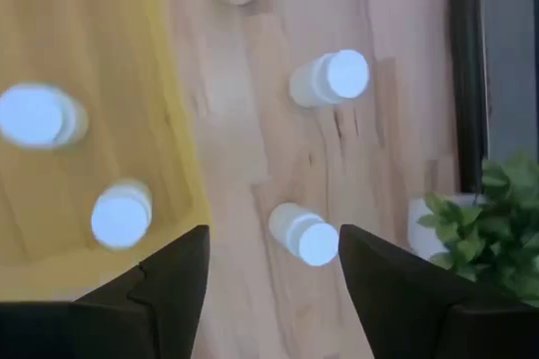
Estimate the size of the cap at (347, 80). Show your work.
Real span ≈ 3.5 cm
Edges: (347, 50), (347, 98)
Span in pixels = 98 − 50 = 48 px
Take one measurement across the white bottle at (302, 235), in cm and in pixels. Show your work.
Real span ≈ 3.8 cm
Edges: (290, 252), (317, 215)
Span in pixels = √((317 − 290)² + (252 − 215)²) = 46 px
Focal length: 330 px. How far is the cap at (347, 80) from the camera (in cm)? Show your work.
Distance from the camera = focal length × real span ÷ span in pixels = 330 × 3.5 ÷ 48 = 24.1 cm
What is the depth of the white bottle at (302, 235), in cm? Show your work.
Distance from the camera = focal length × real span ÷ span in pixels = 330 × 3.8 ÷ 46 = 27.3 cm
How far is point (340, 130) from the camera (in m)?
0.324
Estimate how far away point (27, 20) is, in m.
0.244
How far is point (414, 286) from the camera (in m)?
0.066
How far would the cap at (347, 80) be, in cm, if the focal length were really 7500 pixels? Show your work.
Distance from the camera = focal length × real span ÷ span in pixels = 7500 × 3.5 ÷ 48 = 546.9 cm
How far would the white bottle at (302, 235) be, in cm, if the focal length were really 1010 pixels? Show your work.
Distance from the camera = focal length × real span ÷ span in pixels = 1010 × 3.8 ÷ 46 = 83.4 cm
